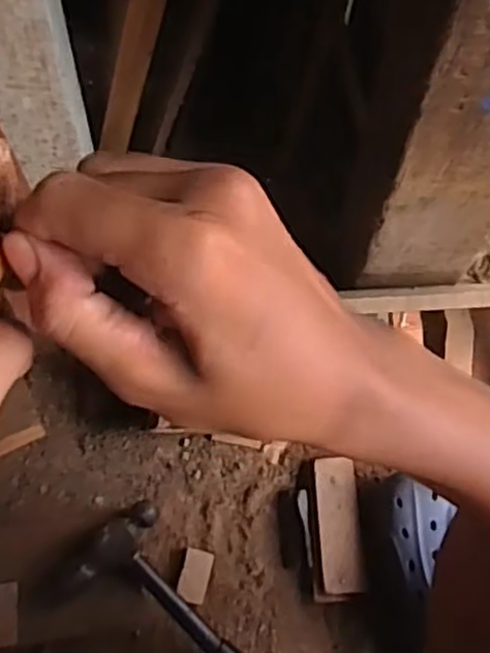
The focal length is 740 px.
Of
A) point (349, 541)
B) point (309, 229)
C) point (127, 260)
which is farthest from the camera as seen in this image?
point (309, 229)

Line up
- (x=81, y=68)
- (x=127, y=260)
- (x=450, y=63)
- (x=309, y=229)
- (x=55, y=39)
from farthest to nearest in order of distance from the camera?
1. (x=309, y=229)
2. (x=81, y=68)
3. (x=55, y=39)
4. (x=450, y=63)
5. (x=127, y=260)

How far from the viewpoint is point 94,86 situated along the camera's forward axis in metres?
0.671

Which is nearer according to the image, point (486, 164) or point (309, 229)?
point (486, 164)

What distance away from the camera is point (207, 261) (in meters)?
0.193

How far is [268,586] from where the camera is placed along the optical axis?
754 mm

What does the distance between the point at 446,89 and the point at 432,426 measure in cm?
24.5

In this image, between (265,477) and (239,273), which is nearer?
(239,273)

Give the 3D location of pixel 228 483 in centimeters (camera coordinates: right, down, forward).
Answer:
(-1.5, 16.6, 78.8)

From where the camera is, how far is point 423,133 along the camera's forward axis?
0.458 m

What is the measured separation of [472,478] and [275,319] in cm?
9.2

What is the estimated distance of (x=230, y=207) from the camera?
201 millimetres

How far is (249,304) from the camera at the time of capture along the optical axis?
20.4cm

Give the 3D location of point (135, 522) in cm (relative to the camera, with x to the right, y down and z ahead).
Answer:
(-9.6, 17.6, 67.5)

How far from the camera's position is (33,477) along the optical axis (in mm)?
775

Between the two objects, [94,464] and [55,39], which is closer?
[55,39]

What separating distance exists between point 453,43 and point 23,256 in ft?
0.869

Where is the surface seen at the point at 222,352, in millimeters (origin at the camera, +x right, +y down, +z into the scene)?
(-6, 7, 207)

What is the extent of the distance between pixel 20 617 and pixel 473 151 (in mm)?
540

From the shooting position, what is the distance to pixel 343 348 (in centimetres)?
22.5

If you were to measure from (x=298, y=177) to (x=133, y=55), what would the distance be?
22.7 cm

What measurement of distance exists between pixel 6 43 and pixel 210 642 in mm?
537

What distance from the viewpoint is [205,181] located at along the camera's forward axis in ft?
0.677
